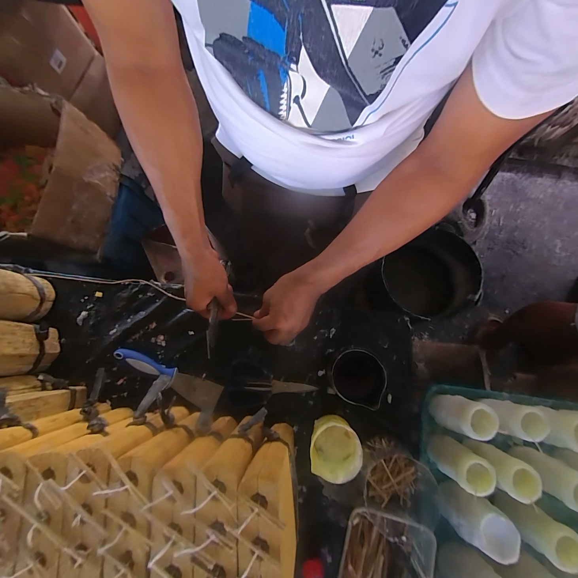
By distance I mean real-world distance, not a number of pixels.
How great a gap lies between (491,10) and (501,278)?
4.950ft

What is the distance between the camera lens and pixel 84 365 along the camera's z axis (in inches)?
20.21

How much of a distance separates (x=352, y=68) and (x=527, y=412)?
0.520m

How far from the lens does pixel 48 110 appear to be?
0.876 metres

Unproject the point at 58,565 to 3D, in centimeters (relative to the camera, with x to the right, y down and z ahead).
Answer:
(-23.1, 27.7, 27.1)

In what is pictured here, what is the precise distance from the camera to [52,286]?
1.805 feet

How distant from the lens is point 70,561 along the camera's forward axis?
0.270 m

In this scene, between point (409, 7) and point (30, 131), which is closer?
point (409, 7)

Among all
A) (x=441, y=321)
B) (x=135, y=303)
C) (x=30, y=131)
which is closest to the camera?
(x=135, y=303)

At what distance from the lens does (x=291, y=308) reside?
411 millimetres

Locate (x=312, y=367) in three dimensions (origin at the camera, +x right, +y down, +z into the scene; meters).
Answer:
(0.043, 0.147, 0.503)

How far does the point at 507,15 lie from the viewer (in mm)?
166

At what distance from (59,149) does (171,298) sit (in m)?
0.481

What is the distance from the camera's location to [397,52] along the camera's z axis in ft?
0.602

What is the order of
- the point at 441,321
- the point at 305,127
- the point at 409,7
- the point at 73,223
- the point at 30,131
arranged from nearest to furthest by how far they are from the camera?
the point at 409,7 < the point at 305,127 < the point at 73,223 < the point at 30,131 < the point at 441,321

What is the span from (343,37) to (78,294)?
0.616m

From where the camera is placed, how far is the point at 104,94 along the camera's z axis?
4.378 ft

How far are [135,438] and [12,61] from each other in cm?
150.0

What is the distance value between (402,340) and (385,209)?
0.257 metres

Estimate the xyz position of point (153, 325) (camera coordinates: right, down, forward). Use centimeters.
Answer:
(-26.7, 7.1, 53.3)

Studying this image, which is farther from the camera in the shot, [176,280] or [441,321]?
[441,321]

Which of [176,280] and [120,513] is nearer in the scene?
[120,513]

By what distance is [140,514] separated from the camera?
0.913ft
